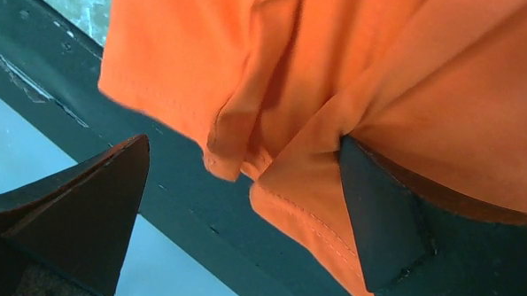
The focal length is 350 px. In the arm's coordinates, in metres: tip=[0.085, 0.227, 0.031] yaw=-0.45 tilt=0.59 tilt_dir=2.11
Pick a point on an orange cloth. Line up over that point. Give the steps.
Orange cloth: pixel (290, 21)
Going straight down, the gripper lands at: (248, 136)
Gap right in the image ≈ 0.012 m
Gap up in the image ≈ 0.050 m
Image right, in the arm's axes = (cos(yaw), sin(yaw)) = (cos(-0.45), sin(-0.45)) = (0.900, -0.435)
Image up, in the arm's axes = (-sin(yaw), cos(yaw)) = (0.435, 0.900)
Move = gap right * image right + gap up * image up = 0.012 * (0.900, -0.435) + 0.050 * (0.435, 0.900) = (0.033, 0.040) m
Goal = tip + move = (0.085, 0.227) + (0.033, 0.040) = (0.118, 0.267) m
Distance to move = sqrt(0.033^2 + 0.040^2) = 0.052 m
Lined up before the move (within 0.02 m)? 0.052 >= 0.02, so no
